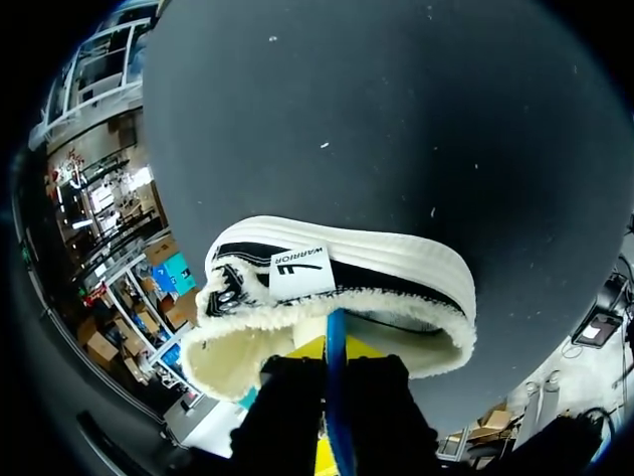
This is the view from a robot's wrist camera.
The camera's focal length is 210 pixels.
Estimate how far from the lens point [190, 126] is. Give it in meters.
0.199 meters.
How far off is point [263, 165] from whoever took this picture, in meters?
The camera is 0.160 meters from point [263, 165].
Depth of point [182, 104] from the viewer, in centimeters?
The depth is 19.2 centimeters.
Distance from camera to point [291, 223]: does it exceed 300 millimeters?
No
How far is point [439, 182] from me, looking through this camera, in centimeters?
It's about 9.4 centimeters away.
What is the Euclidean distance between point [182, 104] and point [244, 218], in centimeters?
Close to 18.7 centimeters.
